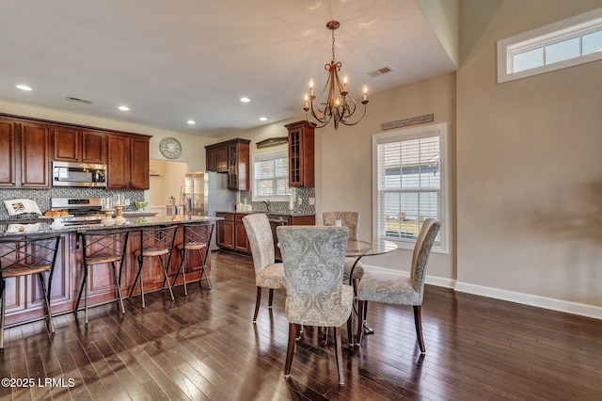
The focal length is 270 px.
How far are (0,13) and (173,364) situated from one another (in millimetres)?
3426

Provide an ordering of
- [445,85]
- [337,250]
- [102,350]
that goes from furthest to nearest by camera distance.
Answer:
[445,85], [102,350], [337,250]

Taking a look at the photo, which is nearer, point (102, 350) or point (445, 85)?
point (102, 350)

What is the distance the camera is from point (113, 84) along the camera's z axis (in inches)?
161

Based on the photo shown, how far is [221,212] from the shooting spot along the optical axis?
6.52 meters

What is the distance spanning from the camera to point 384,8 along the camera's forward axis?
8.10 ft

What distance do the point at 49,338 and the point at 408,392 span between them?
9.93 ft

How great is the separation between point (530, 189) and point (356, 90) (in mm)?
2707

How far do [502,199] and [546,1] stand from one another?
7.45 ft

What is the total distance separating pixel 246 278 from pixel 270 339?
2.00 metres

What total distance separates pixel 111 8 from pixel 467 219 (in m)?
4.53

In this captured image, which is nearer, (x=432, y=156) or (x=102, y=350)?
(x=102, y=350)

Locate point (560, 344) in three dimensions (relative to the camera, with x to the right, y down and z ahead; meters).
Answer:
(2.21, 1.23, 2.34)

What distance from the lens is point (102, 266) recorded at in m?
3.26

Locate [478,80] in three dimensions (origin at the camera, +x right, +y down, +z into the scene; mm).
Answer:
(2296, -1553, 3557)

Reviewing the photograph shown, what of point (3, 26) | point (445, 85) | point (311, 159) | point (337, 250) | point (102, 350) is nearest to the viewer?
point (337, 250)

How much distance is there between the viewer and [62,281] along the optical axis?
2967mm

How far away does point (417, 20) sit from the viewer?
266cm

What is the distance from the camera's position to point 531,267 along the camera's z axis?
10.6 feet

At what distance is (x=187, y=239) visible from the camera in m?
4.03

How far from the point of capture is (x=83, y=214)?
18.1 feet

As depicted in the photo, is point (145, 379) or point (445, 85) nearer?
point (145, 379)

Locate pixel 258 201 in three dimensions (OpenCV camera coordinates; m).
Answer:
(-1.05, 0.03, 6.72)
